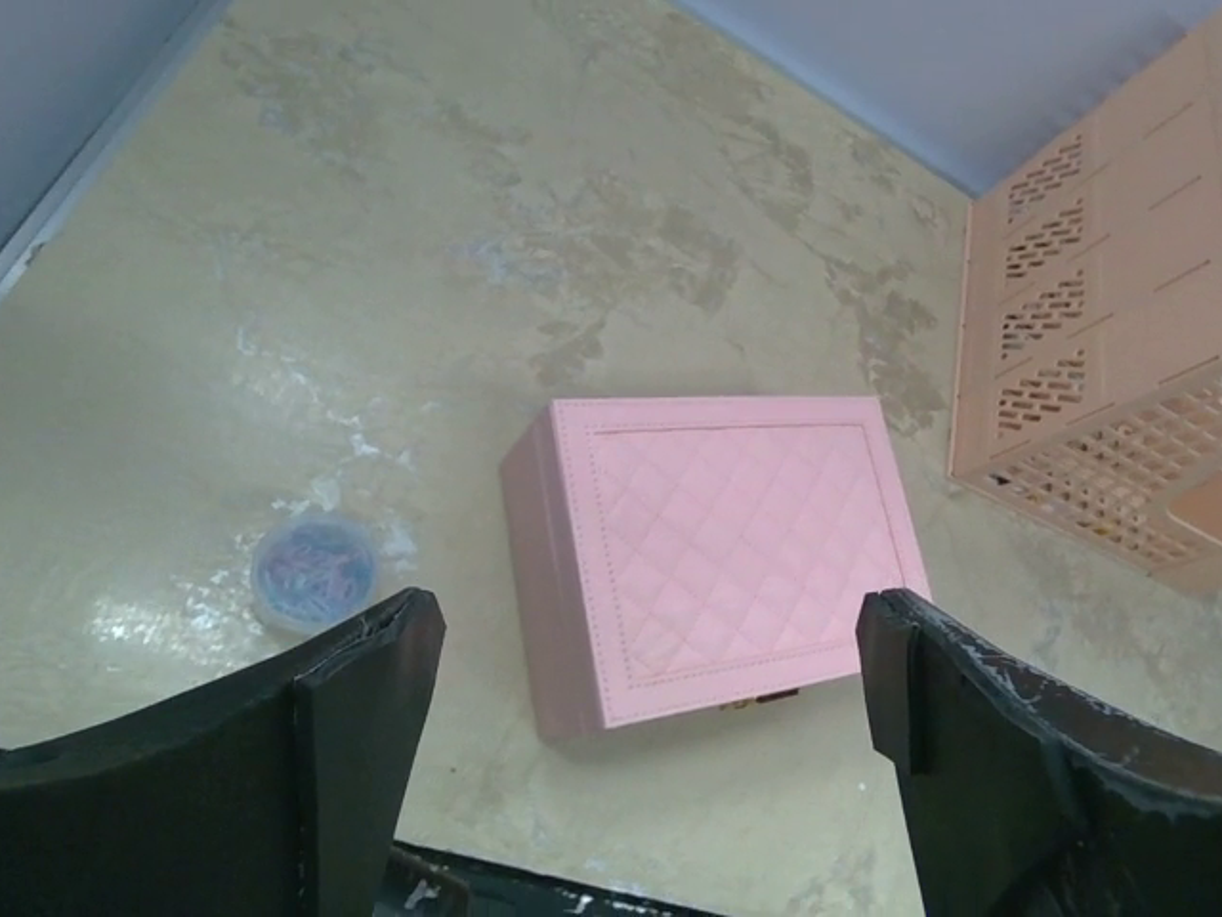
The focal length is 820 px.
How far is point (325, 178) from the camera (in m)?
0.527
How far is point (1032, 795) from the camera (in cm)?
8.1
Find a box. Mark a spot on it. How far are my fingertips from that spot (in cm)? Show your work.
Where the fingertips would meet: pixel (662, 605), depth ≈ 14.8 cm
Box: pixel (724, 545), depth ≈ 45.4 cm
Forward = object depth - fingertip depth = 45.4 - 14.8 = 30.6 cm
Right of the fingertips ≈ 1.8 cm
Down from the fingertips ≈ 1.9 cm
Distance = √(forward² + right² + down²) = √(30.6² + 1.8² + 1.9²) = 30.7 cm
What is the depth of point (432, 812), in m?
0.440
